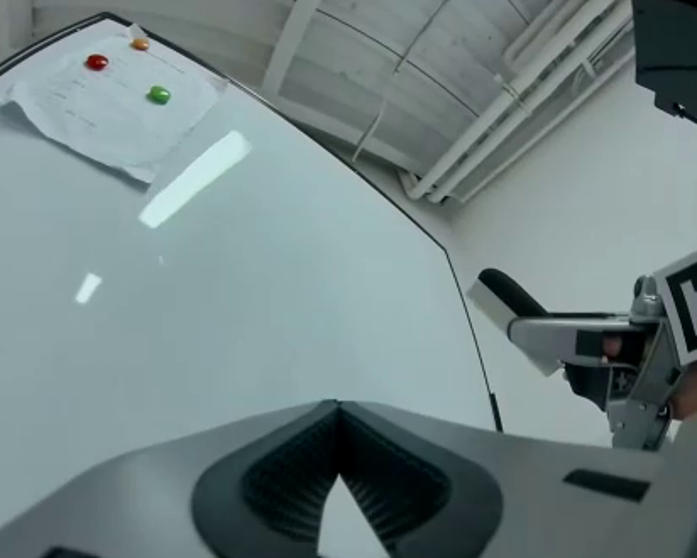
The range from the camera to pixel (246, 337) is 22.4 cm.
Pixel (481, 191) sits 186.4 cm from the camera.
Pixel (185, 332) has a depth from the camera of 18.4 cm.
